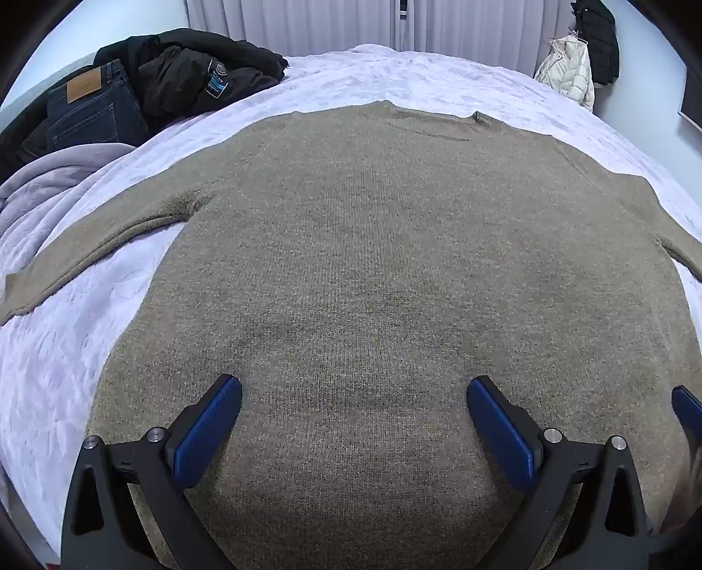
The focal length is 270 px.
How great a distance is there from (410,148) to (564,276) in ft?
0.497

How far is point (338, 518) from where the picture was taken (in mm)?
70

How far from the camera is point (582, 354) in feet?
0.302

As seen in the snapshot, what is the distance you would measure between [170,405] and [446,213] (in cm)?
17.4

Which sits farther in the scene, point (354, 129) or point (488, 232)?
point (354, 129)

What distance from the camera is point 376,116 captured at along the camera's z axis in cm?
25.0

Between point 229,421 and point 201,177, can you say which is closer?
point 229,421

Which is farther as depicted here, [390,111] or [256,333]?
[390,111]

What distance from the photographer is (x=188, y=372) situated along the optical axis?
9.9 cm

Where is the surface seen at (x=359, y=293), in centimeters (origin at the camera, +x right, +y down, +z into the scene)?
(0.3, -0.2, 12.1)

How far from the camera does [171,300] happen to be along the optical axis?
0.121m

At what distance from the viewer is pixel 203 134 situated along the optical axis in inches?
12.23

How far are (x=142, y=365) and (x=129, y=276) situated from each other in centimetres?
8.2

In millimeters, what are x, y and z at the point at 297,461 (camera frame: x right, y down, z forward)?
(-19, 55, 78)

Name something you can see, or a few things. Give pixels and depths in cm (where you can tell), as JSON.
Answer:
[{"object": "black jacket", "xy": [198, 70]}, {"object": "pale lilac fluffy blanket", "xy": [66, 351]}, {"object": "taupe knit sweater", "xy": [373, 263], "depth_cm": 13.1}]

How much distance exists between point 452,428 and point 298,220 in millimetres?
131

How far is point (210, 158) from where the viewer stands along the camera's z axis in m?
0.214

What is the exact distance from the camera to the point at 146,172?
0.825 feet
